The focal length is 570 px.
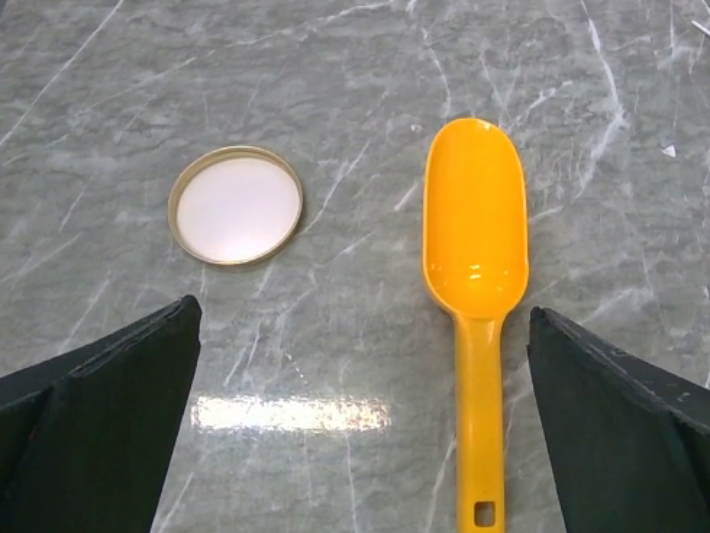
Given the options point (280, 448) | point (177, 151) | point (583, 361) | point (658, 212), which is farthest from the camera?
point (177, 151)

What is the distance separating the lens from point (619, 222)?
35.9 cm

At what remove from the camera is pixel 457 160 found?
0.326 meters

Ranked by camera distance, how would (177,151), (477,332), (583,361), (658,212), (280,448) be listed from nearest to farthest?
(583,361), (477,332), (280,448), (658,212), (177,151)

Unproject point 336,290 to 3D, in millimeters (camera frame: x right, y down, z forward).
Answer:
(-11, 14, 350)

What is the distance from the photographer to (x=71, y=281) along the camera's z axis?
36.0 centimetres

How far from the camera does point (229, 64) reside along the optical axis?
0.422m

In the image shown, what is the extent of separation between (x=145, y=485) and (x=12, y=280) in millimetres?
298

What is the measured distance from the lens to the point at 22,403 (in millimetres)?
83

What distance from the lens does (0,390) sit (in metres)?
0.090

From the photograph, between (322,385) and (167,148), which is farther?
(167,148)

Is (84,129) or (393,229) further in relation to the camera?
(84,129)

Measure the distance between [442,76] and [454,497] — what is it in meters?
0.284

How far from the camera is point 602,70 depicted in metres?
0.406

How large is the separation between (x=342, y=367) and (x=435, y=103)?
7.83 inches

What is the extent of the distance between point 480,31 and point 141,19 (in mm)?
263

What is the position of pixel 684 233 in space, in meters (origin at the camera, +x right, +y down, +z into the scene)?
(0.213, -0.021, 0.353)

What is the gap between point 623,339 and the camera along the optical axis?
1.081 ft

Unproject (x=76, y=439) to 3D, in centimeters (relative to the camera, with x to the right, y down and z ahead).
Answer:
(-4.4, 2.7, 9.3)

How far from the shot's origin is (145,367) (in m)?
0.119

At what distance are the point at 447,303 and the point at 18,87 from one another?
35.3 centimetres

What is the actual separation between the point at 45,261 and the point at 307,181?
17.3 cm
